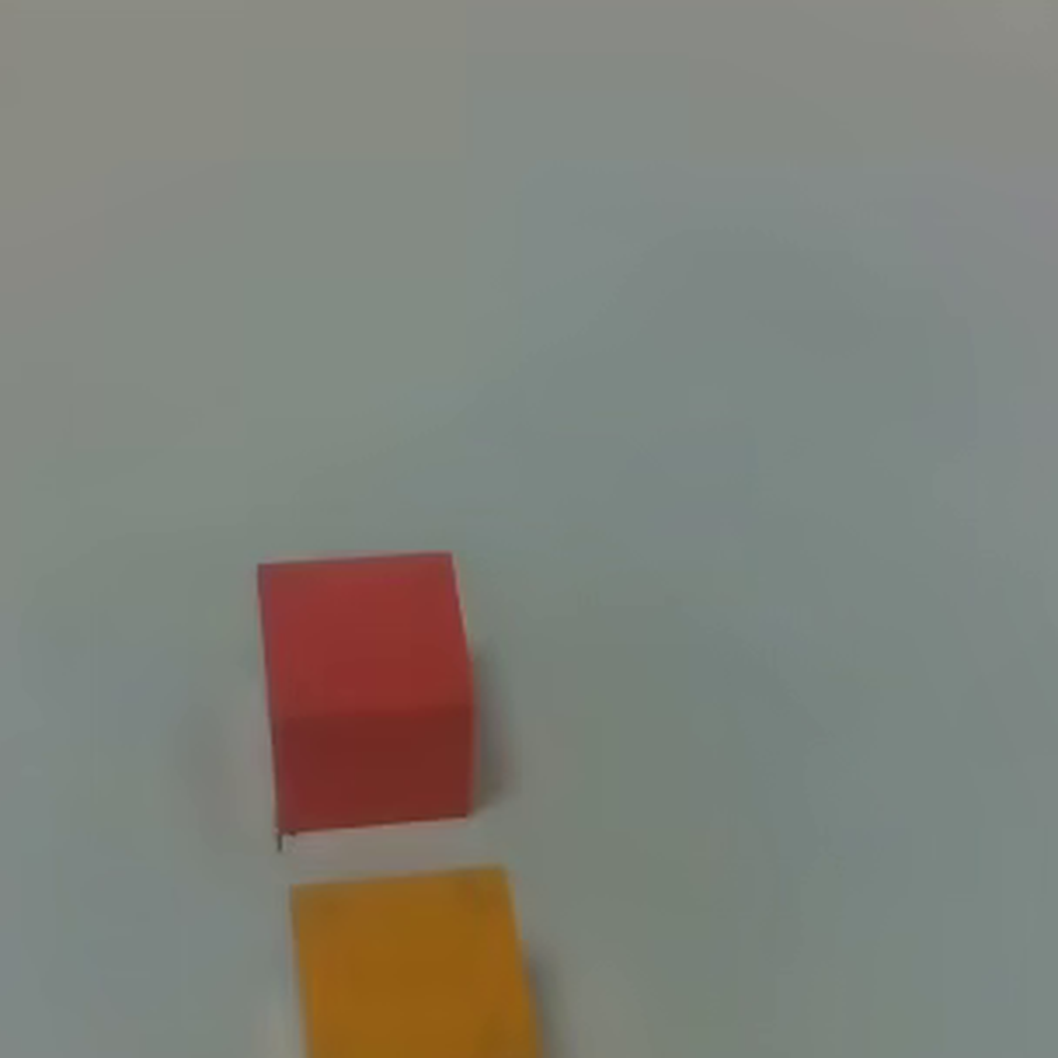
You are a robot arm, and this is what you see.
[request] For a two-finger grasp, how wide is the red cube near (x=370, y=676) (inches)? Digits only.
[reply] 1.5
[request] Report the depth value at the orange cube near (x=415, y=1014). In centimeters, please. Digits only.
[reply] 36.1
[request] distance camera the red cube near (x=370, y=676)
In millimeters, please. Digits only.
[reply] 404
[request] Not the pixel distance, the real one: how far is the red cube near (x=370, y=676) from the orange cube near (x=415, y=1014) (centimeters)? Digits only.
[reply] 7.4
